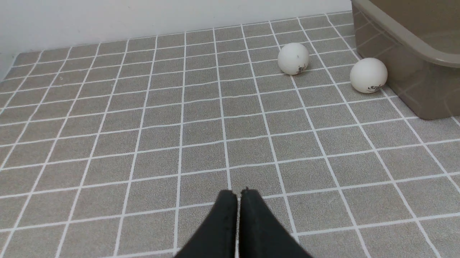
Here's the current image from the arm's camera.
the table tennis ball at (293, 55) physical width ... 39 millimeters
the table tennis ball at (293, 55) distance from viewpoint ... 409 millimeters
